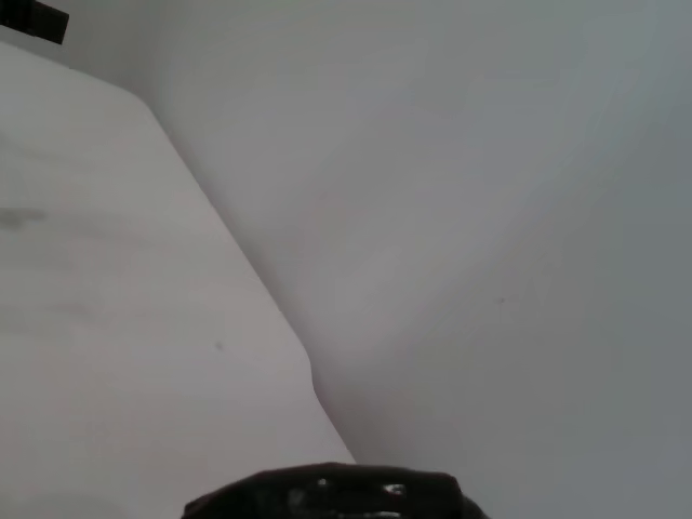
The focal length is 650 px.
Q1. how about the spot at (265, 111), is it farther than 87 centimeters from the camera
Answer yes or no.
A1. no

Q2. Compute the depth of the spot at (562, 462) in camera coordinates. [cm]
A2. Somewhere near 42.0 centimeters.

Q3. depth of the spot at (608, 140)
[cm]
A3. It's roughly 42.0 centimeters from the lens.

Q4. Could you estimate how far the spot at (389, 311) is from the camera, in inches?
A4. 20.1 inches from the camera.

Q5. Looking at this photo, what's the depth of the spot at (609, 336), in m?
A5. 0.410 meters, roughly.

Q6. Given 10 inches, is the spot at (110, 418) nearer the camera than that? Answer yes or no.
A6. no

